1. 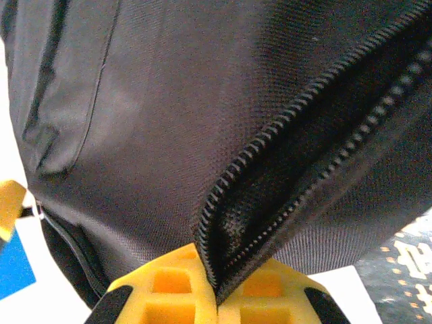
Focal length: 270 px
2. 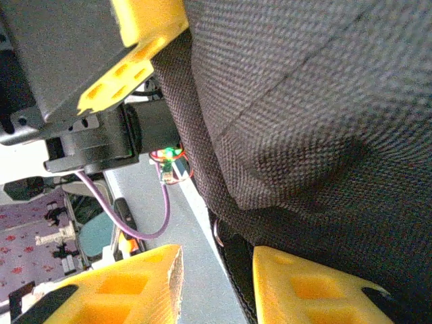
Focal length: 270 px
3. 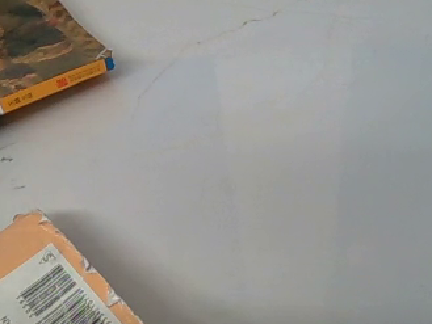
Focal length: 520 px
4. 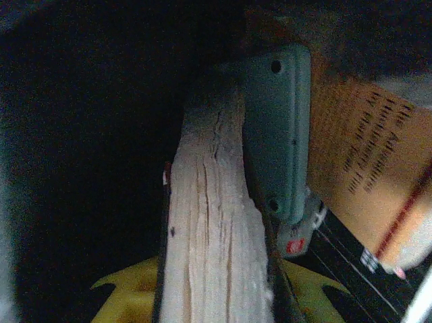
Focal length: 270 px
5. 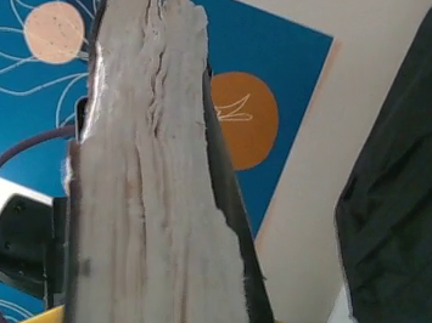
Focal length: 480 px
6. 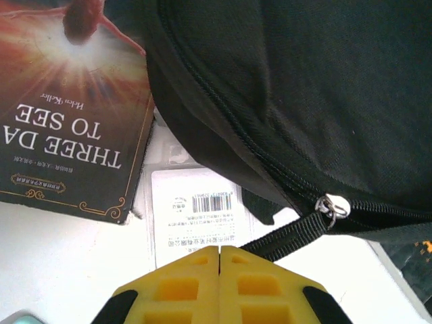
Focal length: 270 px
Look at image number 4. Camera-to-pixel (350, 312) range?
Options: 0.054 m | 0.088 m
0.054 m
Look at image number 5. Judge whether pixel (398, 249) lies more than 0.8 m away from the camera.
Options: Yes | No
No
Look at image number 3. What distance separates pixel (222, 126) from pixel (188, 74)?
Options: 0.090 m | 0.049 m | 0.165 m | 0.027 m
0.049 m
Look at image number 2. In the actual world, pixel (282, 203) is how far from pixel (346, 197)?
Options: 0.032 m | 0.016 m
0.016 m
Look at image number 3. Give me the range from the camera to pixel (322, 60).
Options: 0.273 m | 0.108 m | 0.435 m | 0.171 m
0.273 m
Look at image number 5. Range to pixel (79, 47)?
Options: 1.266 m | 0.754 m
0.754 m
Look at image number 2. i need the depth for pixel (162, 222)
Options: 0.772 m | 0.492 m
0.492 m
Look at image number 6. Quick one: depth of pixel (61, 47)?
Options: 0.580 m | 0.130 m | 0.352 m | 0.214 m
0.214 m
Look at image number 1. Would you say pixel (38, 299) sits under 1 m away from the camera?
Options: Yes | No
Yes
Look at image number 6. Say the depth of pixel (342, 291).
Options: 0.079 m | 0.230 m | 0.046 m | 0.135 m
0.230 m
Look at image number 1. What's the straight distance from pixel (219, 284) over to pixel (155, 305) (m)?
0.015 m
